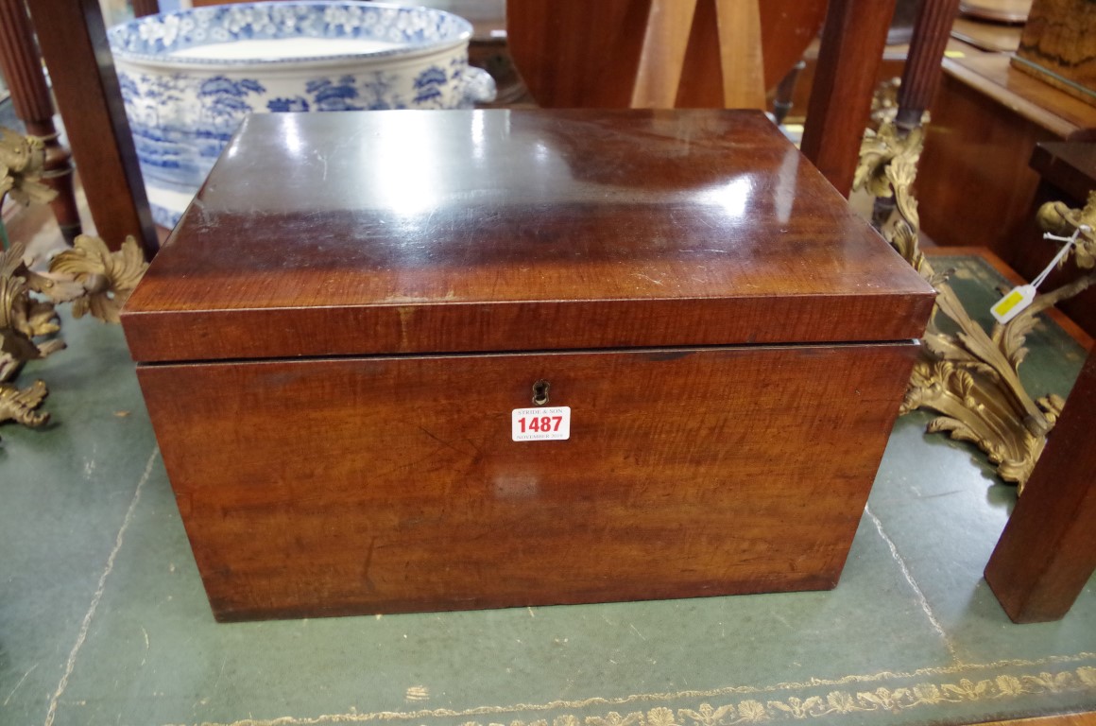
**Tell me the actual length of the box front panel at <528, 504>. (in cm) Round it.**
close to 41 centimetres

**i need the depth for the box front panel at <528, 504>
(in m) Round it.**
0.70 metres.

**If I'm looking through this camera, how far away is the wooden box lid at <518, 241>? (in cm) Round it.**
Depth: 67 centimetres.

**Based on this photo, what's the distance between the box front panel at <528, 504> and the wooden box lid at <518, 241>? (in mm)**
Looks like 155 millimetres.

